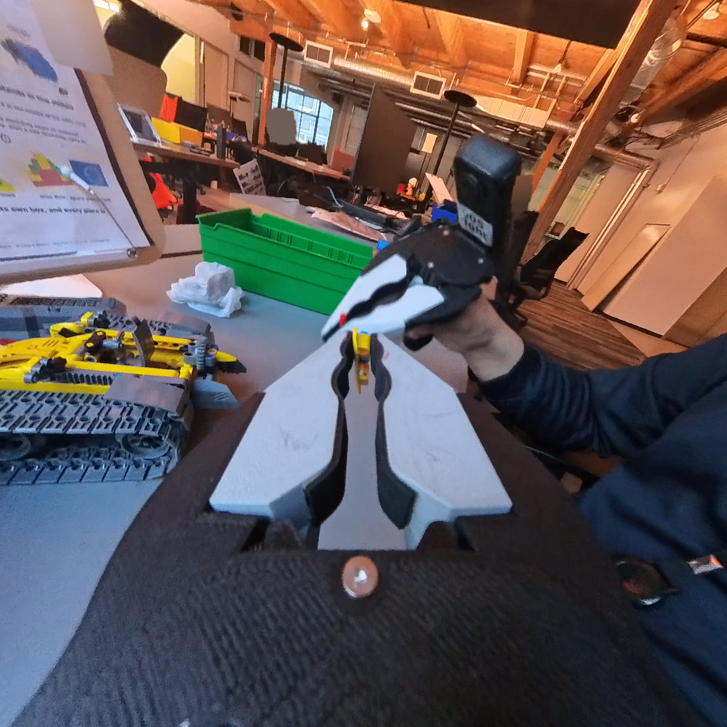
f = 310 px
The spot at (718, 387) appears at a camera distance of 0.28 m.
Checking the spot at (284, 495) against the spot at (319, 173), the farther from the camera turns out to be the spot at (319, 173).
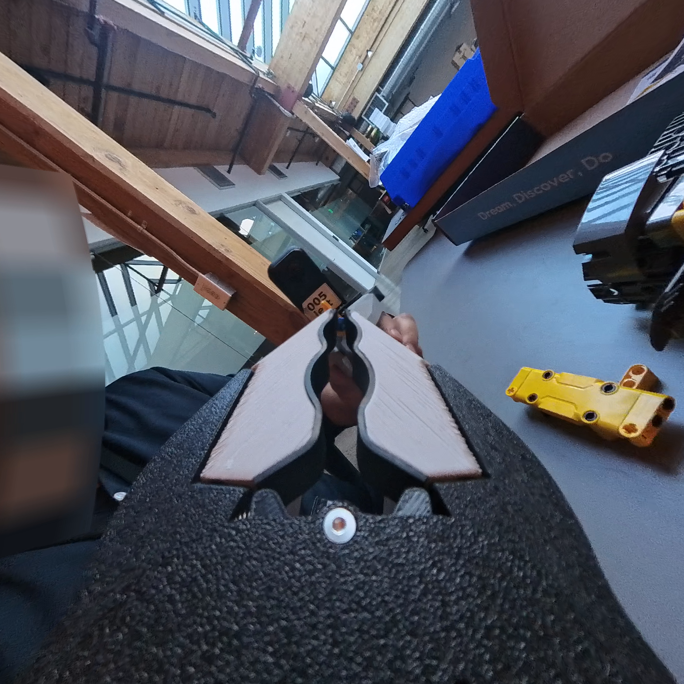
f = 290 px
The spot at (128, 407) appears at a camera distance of 0.38 m.
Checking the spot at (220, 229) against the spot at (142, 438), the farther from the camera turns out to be the spot at (220, 229).
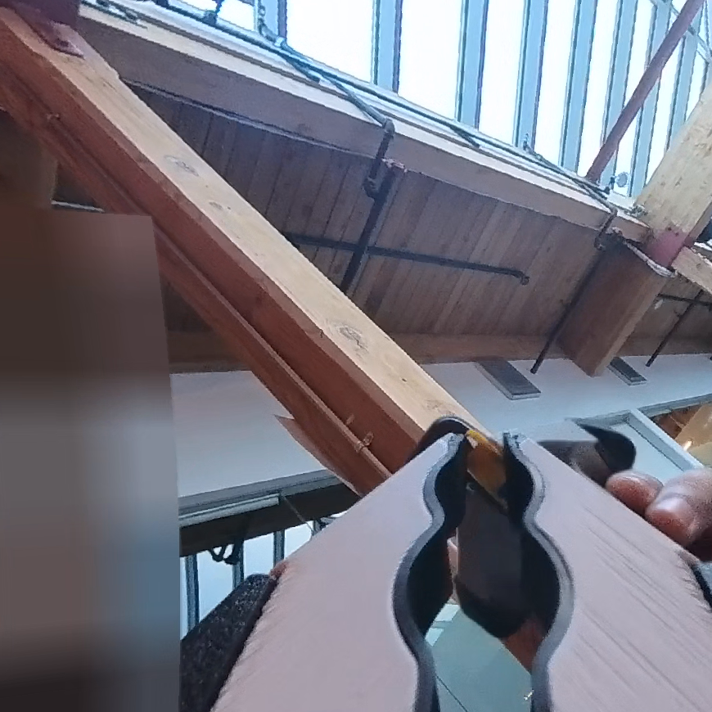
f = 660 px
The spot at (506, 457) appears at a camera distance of 0.13 m.
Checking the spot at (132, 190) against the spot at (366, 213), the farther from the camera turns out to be the spot at (366, 213).
